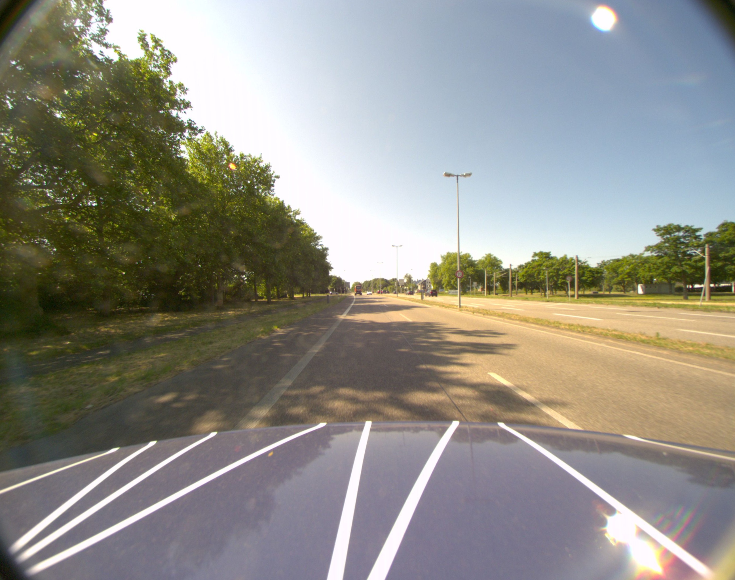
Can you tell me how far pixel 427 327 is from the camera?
11134mm

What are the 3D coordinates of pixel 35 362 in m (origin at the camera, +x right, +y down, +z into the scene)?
(-9.96, 2.09, 7.70)

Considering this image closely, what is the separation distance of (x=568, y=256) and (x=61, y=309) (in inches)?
3005

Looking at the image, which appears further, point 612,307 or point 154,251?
point 612,307

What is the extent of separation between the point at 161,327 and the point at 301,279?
23.3m

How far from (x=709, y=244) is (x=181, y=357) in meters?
66.4

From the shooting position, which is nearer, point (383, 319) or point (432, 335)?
point (432, 335)

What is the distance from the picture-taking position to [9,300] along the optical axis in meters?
11.4

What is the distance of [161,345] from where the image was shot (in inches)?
391

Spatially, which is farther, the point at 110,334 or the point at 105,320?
the point at 105,320

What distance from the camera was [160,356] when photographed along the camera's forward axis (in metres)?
7.45

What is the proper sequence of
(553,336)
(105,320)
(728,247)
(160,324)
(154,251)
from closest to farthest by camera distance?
(553,336) → (154,251) → (160,324) → (105,320) → (728,247)

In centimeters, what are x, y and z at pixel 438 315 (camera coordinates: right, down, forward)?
(436, 139, 1618)

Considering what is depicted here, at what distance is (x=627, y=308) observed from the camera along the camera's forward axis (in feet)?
69.2

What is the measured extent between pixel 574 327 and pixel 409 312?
926cm

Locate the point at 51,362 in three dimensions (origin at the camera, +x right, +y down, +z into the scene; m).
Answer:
(-9.77, 2.13, 7.95)

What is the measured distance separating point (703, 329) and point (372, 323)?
44.0 ft

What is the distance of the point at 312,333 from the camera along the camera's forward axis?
10336 mm

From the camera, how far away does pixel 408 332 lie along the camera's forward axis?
9944mm

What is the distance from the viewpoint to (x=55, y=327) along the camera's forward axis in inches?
464

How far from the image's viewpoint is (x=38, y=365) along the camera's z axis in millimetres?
7633

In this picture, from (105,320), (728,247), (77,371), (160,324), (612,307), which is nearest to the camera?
(77,371)

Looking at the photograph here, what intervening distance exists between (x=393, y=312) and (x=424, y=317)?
392 cm
